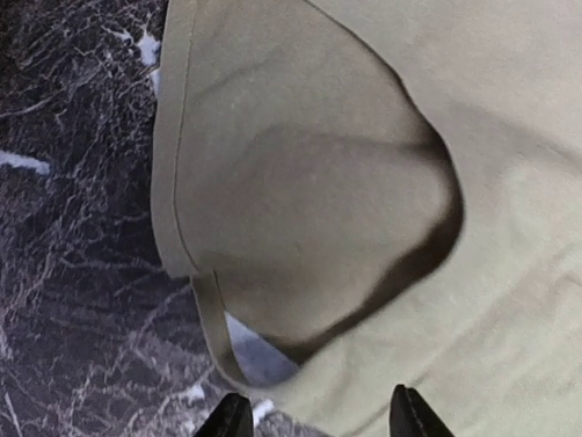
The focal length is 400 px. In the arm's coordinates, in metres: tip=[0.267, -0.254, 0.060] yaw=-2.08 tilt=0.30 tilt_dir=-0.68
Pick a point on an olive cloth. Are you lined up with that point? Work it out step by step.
Olive cloth: pixel (535, 310)
Where the gripper would land: (314, 336)
Gap right in the picture ≈ 0.087 m
Gap up in the picture ≈ 0.003 m
Picture right, in the arm's axes = (cos(yaw), sin(yaw)) = (cos(-2.08), sin(-2.08)) = (-0.487, -0.873)
Picture up, in the arm's axes = (-sin(yaw), cos(yaw)) = (0.873, -0.487)
Move = gap right × picture right + gap up × picture up = 0.087 × (-0.487, -0.873) + 0.003 × (0.873, -0.487) = (-0.040, -0.077) m
Goal = tip + move = (0.267, -0.254) + (-0.040, -0.077) = (0.227, -0.331) m
Distance to move = √((-0.040)² + (-0.077)²) = 0.087 m
Lined up (within 0.02 m)? 0.087 ≥ 0.02, so no
